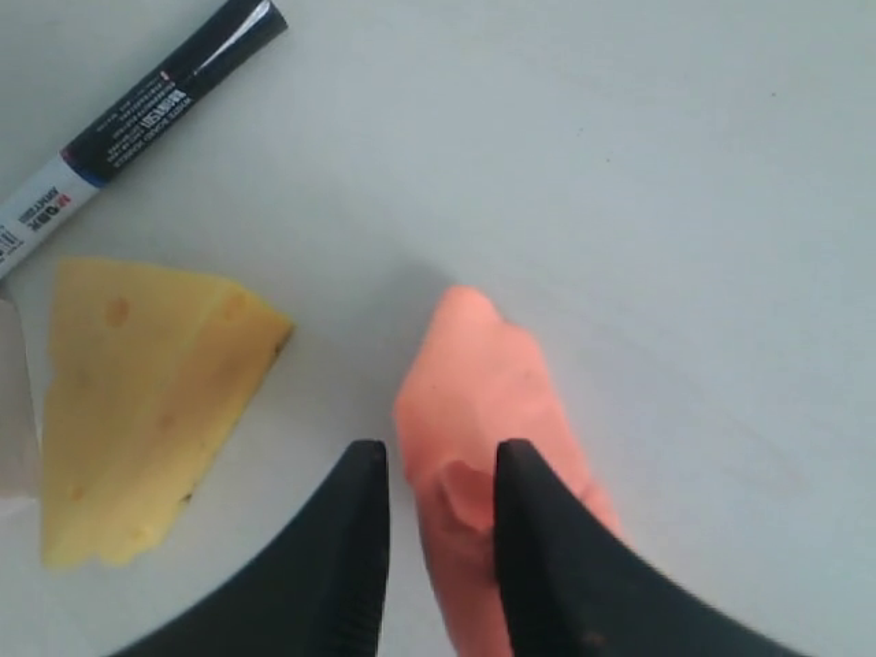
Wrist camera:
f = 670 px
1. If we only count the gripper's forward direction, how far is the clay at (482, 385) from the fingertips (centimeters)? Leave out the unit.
3.1
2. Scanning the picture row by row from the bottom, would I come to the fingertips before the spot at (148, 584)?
no
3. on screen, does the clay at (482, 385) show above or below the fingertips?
above
